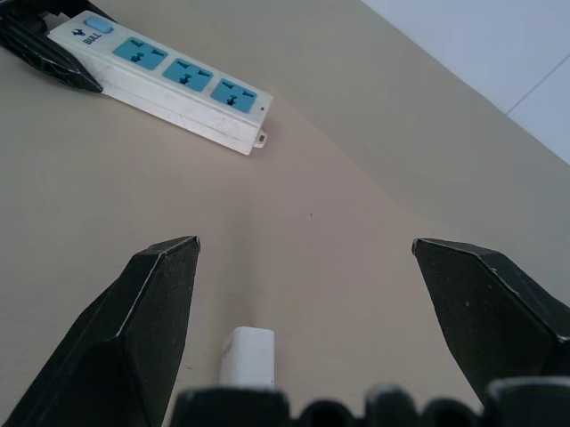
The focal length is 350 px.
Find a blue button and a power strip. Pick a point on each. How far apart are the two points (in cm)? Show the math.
Blue button: at (95, 22), depth ~ 27.9 cm
Power strip: at (139, 71), depth ~ 26.7 cm
Offset across the image ~ 6.0 cm
Depth offset = 27.9 - 26.7 = 1.2 cm
Straight-line distance = sqrt(offset across the image**2 + depth offset**2) = sqrt(6.0**2 + 1.2**2) = 6.1 cm
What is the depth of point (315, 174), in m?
0.34
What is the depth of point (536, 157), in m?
0.57
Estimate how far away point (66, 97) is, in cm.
27.6
